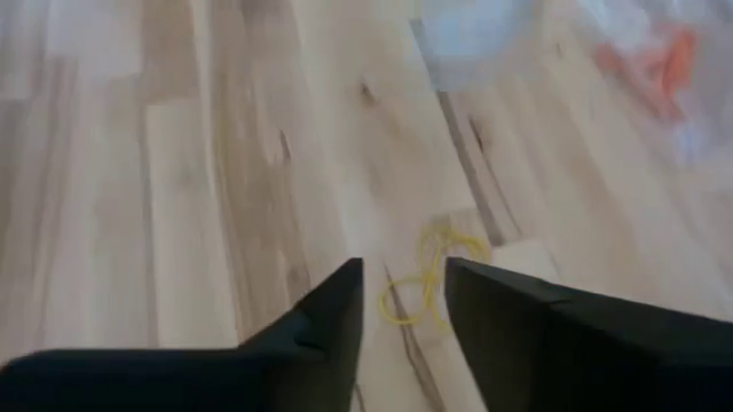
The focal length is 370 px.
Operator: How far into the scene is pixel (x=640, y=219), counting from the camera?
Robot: 23.6 cm.
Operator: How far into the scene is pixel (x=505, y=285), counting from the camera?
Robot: 7.6 cm.
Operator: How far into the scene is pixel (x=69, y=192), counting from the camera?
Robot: 27.4 cm.
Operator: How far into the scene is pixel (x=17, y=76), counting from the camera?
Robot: 31.4 cm.
